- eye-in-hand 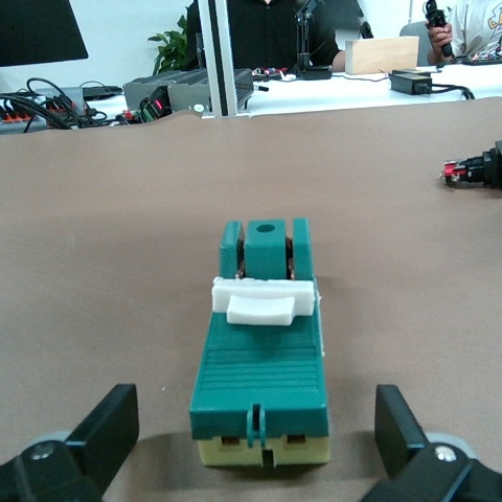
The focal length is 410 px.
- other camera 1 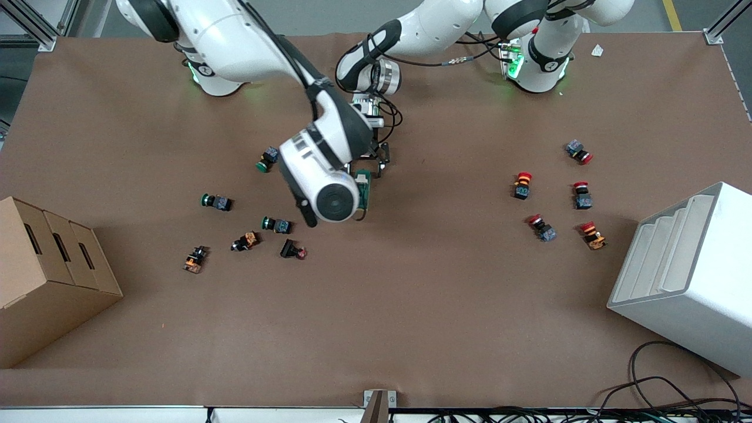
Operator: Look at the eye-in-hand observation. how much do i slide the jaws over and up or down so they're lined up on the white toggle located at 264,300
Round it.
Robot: Right: 0 inches and up: 2 inches.
